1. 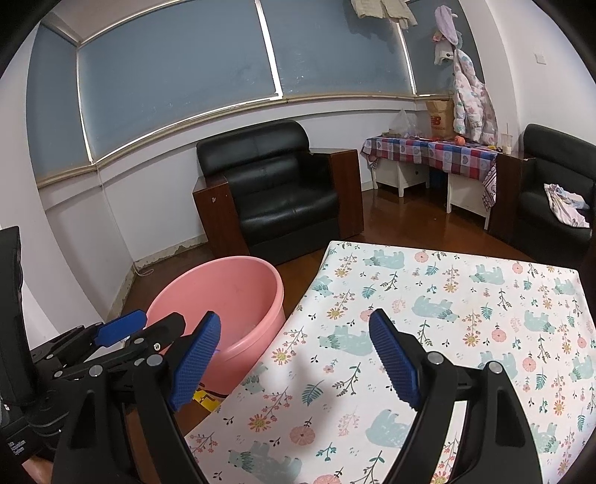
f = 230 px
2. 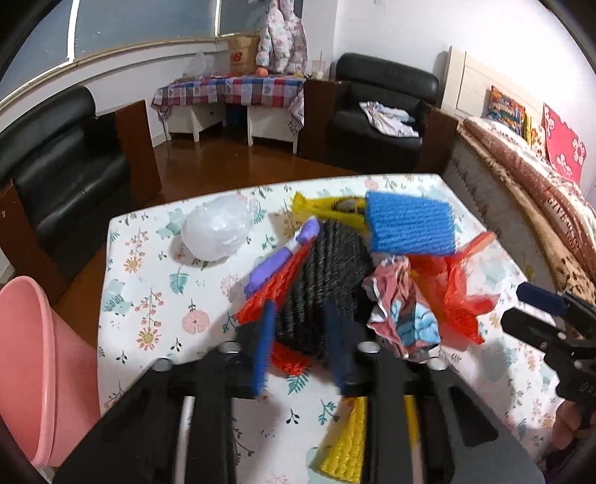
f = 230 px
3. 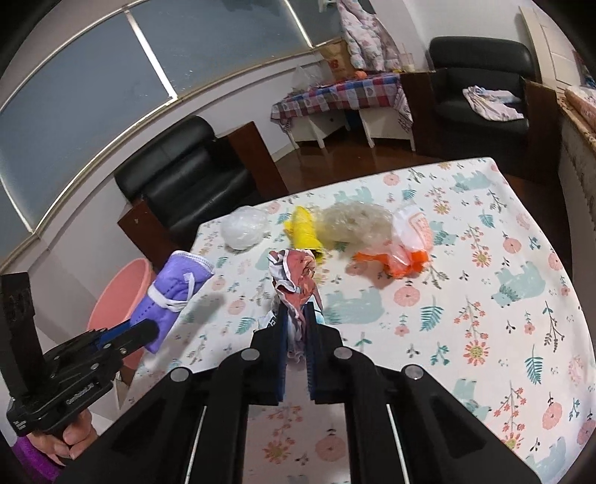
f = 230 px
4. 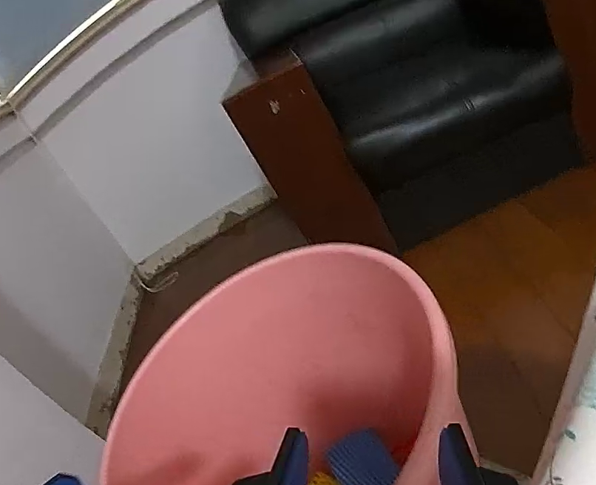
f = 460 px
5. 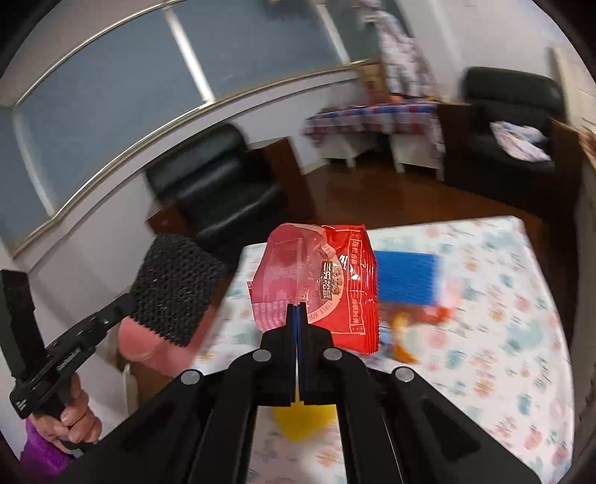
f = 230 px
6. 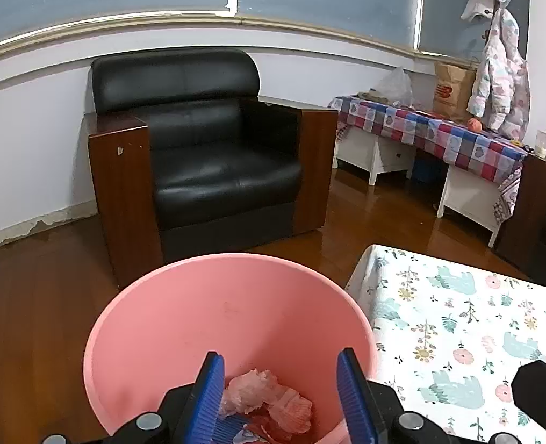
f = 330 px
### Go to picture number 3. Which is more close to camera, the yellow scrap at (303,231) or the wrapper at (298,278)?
wrapper

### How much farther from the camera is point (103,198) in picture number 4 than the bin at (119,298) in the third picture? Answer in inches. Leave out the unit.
50.7

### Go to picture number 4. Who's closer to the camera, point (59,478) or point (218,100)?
point (59,478)

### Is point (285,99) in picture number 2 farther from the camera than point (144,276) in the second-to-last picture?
yes

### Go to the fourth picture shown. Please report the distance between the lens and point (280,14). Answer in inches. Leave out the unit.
49.6

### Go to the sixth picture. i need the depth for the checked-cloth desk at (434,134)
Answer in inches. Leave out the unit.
61.2

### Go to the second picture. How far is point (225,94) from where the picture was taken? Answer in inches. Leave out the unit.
49.9

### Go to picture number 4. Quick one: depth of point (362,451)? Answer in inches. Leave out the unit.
13.2

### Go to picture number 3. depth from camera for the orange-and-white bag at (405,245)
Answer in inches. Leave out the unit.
6.8

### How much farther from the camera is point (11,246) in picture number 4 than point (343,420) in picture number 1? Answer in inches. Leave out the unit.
41.3

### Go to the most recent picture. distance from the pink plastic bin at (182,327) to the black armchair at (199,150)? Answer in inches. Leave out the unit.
42.8

